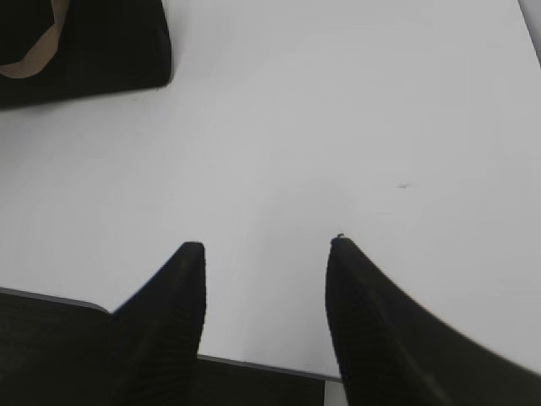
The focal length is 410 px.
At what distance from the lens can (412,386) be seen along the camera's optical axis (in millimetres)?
59

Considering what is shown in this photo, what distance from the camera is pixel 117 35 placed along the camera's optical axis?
1.213 ft

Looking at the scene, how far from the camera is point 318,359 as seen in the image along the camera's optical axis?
0.970ft

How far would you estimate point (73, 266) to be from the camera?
0.325 meters

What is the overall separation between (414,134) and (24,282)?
36.9 centimetres

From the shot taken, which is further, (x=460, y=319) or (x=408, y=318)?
(x=460, y=319)

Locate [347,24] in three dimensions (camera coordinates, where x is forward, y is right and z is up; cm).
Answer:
(51.8, 9.4, 20.2)

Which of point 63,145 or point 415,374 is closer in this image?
point 415,374

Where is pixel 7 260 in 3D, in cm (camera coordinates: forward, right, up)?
(32.6, -20.7, -5.7)

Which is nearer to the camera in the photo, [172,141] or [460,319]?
[460,319]

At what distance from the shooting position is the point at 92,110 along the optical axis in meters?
0.417

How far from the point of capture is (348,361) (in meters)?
0.099

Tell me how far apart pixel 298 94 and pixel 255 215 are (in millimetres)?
157

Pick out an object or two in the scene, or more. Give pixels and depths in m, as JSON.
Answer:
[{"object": "bag", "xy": [84, 42], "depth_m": 0.369}]

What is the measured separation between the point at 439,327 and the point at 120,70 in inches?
15.54

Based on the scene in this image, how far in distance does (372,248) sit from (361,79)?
209 mm

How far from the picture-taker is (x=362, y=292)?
89 mm

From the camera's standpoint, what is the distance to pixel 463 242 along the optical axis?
35.4 centimetres
